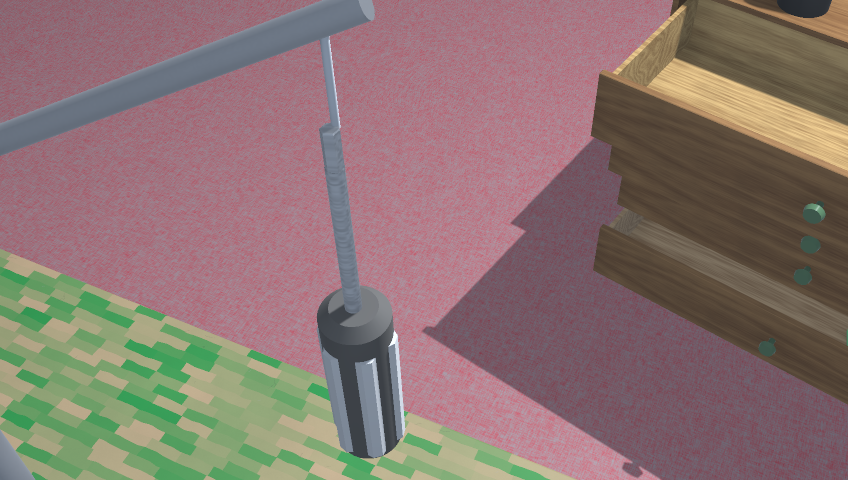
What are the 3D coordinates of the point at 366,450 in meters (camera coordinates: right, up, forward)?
(-0.016, -0.057, 0.249)

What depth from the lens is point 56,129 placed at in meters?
0.18

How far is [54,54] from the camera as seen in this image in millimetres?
2495

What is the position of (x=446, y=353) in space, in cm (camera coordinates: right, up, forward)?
(4.4, -22.1, 179.5)

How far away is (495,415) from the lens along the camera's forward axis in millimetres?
1698

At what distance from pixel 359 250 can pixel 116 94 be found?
181.2 centimetres

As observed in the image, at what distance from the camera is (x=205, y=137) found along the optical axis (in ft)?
7.37

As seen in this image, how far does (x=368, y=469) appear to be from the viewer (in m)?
0.66

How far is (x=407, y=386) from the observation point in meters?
1.75

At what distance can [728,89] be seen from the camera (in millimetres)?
1463

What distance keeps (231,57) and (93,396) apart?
0.60 meters

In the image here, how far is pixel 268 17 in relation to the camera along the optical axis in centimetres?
258.6

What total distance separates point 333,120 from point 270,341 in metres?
1.69

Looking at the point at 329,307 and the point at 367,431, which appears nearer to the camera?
the point at 329,307

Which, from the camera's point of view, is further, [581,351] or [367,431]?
[581,351]

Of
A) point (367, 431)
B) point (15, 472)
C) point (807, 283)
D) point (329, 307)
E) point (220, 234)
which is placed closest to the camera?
point (329, 307)
